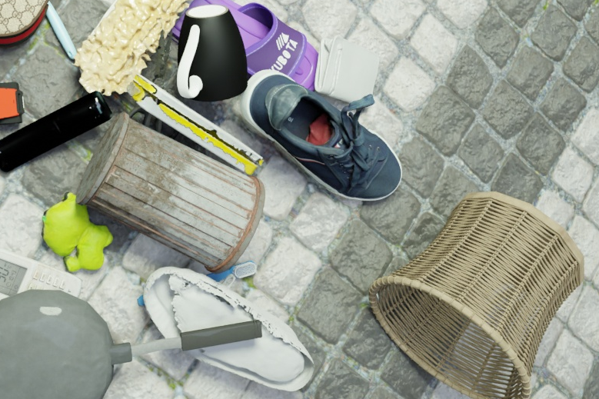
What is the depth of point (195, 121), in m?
0.860
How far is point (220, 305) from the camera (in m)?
0.866
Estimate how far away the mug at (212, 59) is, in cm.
84.2
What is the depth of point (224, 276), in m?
0.918
